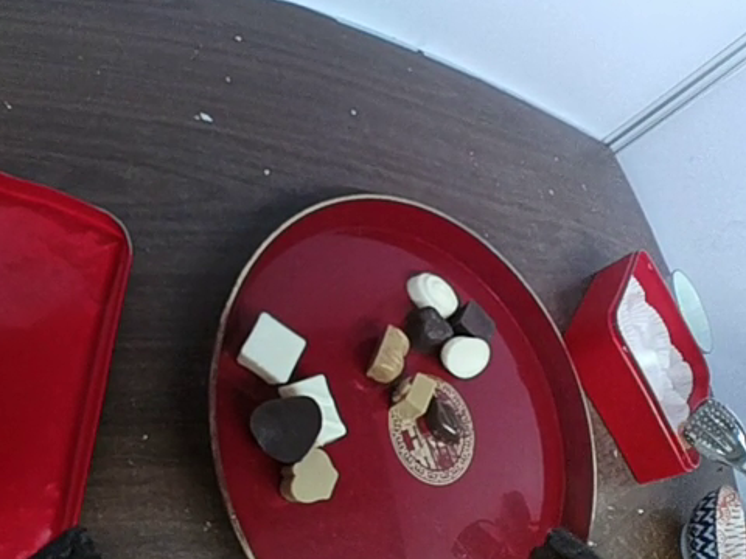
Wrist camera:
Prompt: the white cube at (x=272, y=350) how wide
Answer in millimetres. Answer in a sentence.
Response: In reality, the white cube at (x=272, y=350) is 27 millimetres wide.

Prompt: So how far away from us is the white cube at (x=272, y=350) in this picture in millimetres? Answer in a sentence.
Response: The white cube at (x=272, y=350) is at a depth of 255 millimetres.

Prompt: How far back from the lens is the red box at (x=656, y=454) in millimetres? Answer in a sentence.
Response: In this image, the depth of the red box at (x=656, y=454) is roughly 391 millimetres.

